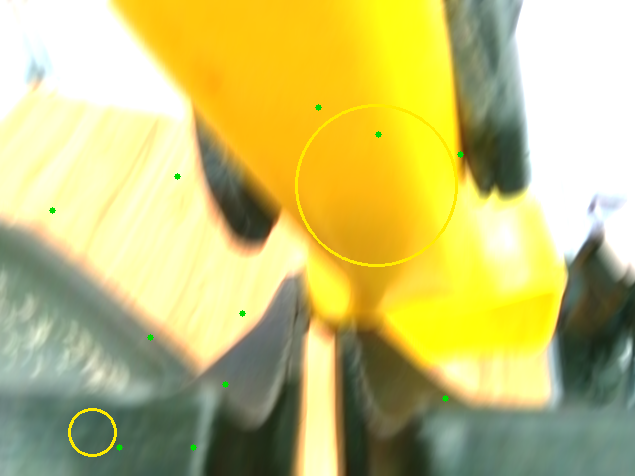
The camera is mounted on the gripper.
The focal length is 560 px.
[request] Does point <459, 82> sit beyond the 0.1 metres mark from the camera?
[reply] No.
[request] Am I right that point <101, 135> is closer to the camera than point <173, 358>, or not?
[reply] No.
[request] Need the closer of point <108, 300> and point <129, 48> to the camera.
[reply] Point <108, 300>.
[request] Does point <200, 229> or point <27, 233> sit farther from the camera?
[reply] Point <200, 229>.
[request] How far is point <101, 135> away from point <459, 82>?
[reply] 0.751 metres.
